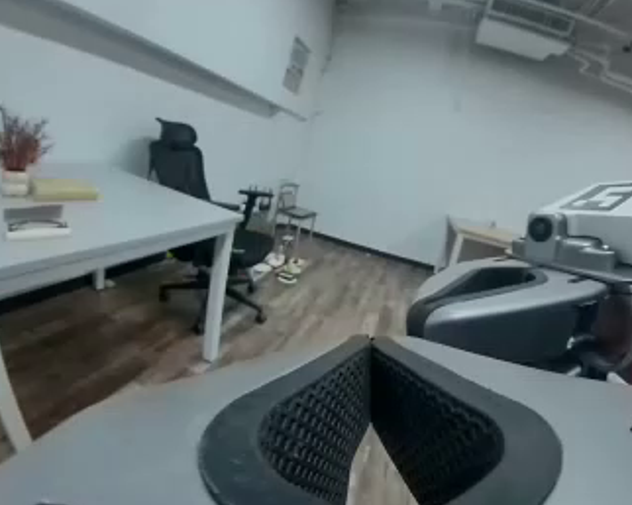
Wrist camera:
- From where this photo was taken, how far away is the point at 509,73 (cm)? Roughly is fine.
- I'd say 266 cm.
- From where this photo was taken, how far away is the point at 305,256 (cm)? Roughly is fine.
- I'd say 328 cm.
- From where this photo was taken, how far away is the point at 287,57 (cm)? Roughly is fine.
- I'd say 261 cm.
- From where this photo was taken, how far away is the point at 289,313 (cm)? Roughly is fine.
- I'd say 217 cm.
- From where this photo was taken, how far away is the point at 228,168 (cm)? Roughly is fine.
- I'd say 273 cm.
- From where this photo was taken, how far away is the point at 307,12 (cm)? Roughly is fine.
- I'd say 253 cm.
